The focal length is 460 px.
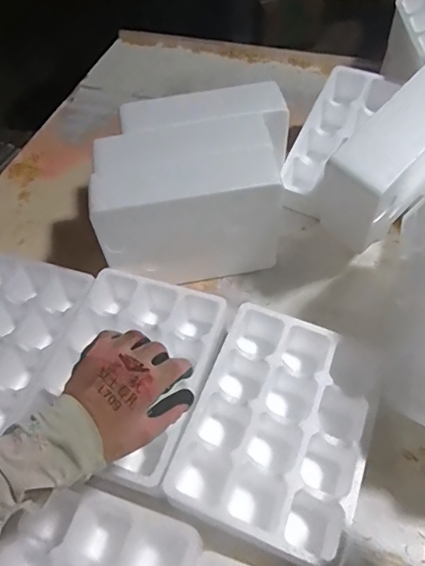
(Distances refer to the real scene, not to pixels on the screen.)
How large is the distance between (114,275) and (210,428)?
0.245 meters

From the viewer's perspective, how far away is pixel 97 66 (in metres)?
1.086

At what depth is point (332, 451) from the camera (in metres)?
0.531

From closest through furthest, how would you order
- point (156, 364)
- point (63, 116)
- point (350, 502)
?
point (156, 364)
point (350, 502)
point (63, 116)

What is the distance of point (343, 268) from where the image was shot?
70.4 centimetres

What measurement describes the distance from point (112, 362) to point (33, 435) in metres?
0.079

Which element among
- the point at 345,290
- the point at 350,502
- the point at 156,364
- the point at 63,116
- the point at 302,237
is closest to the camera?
the point at 156,364

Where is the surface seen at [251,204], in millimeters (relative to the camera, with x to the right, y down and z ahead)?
(49, -99, 578)

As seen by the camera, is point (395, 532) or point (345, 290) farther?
point (345, 290)

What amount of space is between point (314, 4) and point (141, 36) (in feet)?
4.544

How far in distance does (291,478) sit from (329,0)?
2.226 metres

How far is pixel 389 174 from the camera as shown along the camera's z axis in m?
0.492

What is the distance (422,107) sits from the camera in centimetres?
50.2

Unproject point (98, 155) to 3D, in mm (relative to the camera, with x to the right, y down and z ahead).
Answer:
(-148, -167, 596)

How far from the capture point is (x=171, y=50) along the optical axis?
107.0 cm

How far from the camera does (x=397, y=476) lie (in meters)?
0.536

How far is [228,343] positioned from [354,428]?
0.577 feet

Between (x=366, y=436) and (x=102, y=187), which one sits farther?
(x=102, y=187)

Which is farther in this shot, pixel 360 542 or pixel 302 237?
pixel 302 237

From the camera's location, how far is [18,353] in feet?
1.894

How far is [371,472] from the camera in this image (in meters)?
0.537

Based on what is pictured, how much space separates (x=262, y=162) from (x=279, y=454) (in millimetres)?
364

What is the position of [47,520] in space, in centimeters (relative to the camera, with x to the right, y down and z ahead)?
(-18.2, 26.2, 51.3)
